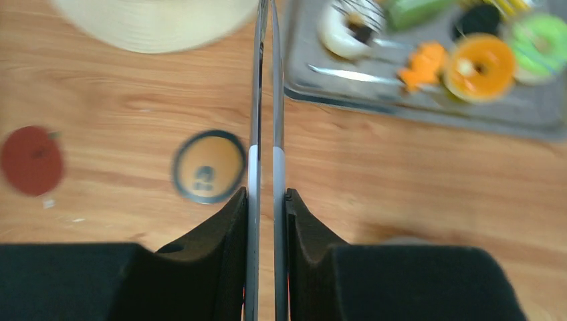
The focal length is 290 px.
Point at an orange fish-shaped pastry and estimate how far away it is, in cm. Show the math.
Pixel: (428, 58)
Edges: (408, 91), (441, 45)
Size in the image = sqrt((441 - 408)^2 + (91 - 45)^2) = 57 px
Physical size: about 5.9 cm
Depth = focal length * physical size / size in the image = 290 * 5.9 / 57 = 30.0 cm
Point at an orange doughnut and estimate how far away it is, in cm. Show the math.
Pixel: (481, 66)
Edges: (471, 102), (492, 36)
Size in the image = sqrt((492 - 471)^2 + (102 - 36)^2) = 69 px
Physical size: about 7.0 cm
Depth = focal length * physical size / size in the image = 290 * 7.0 / 69 = 29.4 cm
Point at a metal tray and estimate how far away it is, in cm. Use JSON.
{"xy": [528, 115], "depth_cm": 32.2}
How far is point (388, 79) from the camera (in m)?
0.331
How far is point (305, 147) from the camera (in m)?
0.331
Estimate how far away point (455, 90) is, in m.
0.309
